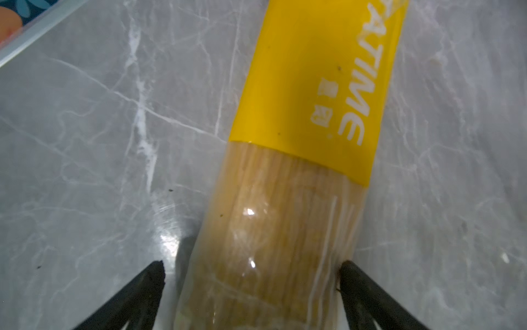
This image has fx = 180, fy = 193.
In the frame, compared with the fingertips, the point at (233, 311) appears lower.
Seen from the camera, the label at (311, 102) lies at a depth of 9 cm.
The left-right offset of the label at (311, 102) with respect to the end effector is 3 cm right.
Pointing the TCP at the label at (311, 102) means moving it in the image up.
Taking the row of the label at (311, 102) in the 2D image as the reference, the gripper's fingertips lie below it.
